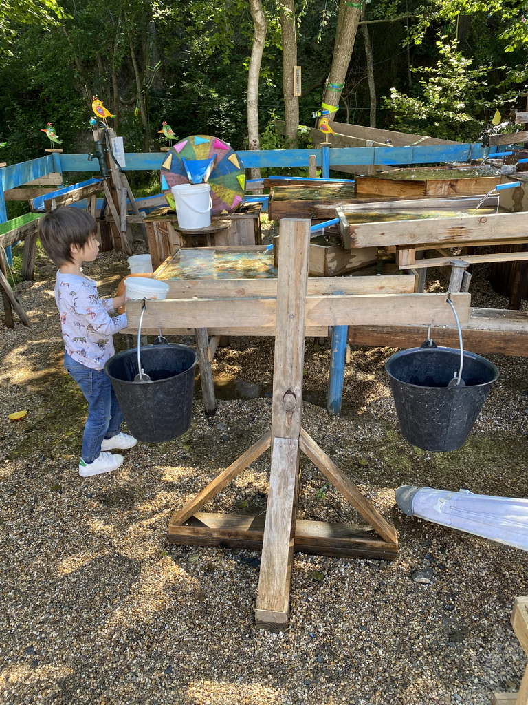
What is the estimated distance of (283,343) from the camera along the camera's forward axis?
2115 mm

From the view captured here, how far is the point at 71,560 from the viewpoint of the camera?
2.61 m

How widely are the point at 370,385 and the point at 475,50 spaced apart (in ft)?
36.3

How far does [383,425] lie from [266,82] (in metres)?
11.1

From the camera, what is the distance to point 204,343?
3.82 meters

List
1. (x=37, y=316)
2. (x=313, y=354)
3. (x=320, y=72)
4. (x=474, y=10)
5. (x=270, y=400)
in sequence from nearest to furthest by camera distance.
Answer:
(x=270, y=400), (x=313, y=354), (x=37, y=316), (x=474, y=10), (x=320, y=72)

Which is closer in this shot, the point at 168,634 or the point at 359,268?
the point at 168,634

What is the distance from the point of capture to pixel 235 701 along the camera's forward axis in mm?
1918

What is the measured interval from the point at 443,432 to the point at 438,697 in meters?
0.97

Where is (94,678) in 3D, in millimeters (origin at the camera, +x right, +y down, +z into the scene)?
(-659, 1266, 2023)

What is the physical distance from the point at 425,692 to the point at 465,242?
7.31ft

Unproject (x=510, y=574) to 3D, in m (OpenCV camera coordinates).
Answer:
(1.15, 1.04, 2.44)

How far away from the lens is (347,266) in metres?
3.92

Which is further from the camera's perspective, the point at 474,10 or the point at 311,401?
the point at 474,10

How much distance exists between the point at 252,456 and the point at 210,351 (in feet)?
5.28

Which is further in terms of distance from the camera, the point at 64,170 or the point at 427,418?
the point at 64,170

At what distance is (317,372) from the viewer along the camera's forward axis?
4570 mm

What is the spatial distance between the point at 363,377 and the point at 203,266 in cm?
167

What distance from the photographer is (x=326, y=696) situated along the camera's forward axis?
1931 millimetres

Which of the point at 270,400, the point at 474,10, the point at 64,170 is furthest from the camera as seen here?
the point at 474,10

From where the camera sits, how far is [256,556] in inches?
103

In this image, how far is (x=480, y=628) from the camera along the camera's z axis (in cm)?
218

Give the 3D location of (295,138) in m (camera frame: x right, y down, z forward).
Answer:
(0.63, -4.33, 10.56)
